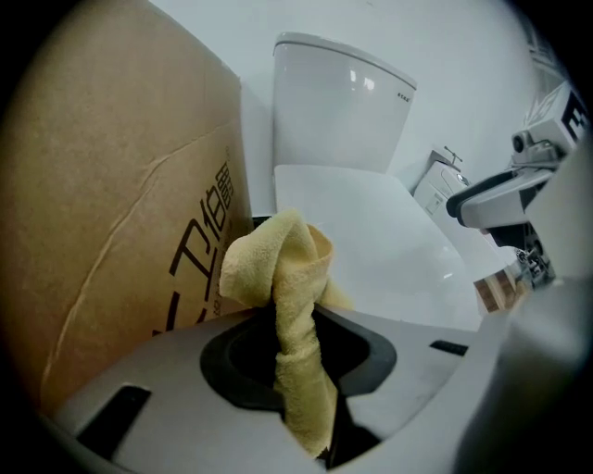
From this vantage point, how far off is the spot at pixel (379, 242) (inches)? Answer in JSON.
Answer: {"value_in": 8.0}
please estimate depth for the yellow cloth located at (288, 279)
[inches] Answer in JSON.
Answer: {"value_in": 3.3}
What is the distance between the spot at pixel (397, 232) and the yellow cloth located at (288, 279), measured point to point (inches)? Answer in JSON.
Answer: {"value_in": 9.2}
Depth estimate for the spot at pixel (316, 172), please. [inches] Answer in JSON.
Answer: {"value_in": 11.4}
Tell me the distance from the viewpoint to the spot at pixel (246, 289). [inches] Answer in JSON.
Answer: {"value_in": 3.0}
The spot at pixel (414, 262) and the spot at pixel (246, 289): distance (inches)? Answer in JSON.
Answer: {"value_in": 9.9}
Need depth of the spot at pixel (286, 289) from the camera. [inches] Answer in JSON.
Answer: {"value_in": 3.3}
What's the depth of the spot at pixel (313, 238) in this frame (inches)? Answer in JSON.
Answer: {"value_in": 4.3}
